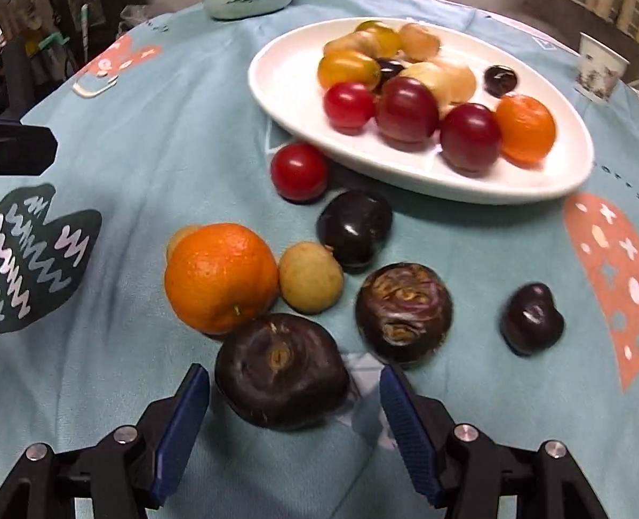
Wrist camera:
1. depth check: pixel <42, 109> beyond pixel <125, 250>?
Yes
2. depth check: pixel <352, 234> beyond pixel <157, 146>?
No
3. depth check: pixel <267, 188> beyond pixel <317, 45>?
No
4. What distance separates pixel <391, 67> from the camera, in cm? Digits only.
20.3
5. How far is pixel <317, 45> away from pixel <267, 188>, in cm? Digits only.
17.1
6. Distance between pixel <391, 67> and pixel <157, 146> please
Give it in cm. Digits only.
17.6
